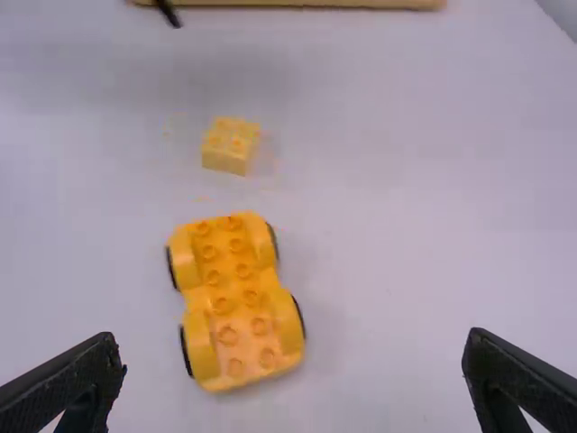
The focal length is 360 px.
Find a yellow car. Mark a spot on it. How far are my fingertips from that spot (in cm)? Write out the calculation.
Where the fingertips would meet: at (292, 350), depth ≈ 9.5 cm
Yellow car: at (243, 327), depth ≈ 18.0 cm
Forward = object depth - fingertip depth = 18.0 - 9.5 = 8.5 cm
Right of the fingertips ≈ -2.4 cm
Down from the fingertips ≈ 1.9 cm
Straight-line distance = sqrt(forward^2 + right^2 + down^2) = sqrt(8.5^2 + (-2.4)^2 + 1.9^2) = 9.0 cm
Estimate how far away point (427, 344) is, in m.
0.20
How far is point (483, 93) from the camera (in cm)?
33.3
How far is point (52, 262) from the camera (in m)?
0.22
